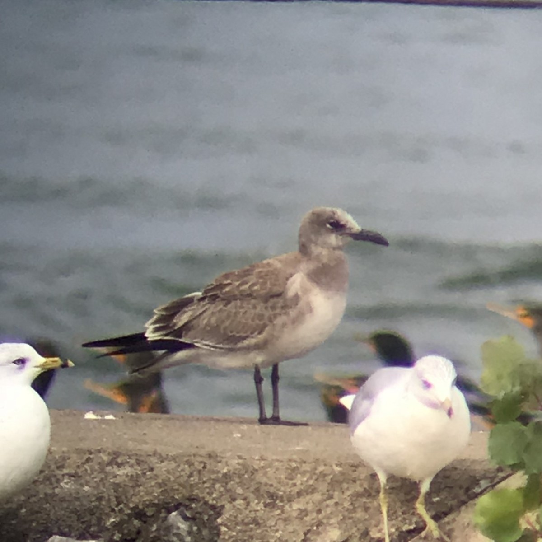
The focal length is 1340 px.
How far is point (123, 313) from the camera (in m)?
1.737
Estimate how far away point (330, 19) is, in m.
1.689
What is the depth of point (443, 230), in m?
1.687
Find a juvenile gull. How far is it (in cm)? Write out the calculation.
Location: (258, 309)
Endpoints: (139, 371), (386, 241)
Size in pixels = √((386 − 139)² + (371 − 241)²) = 279 px
Real size ≈ 33.0 cm
Depth = focal length × real size ÷ size in pixels = 1340 × 33.0 ÷ 279 = 158.5 cm
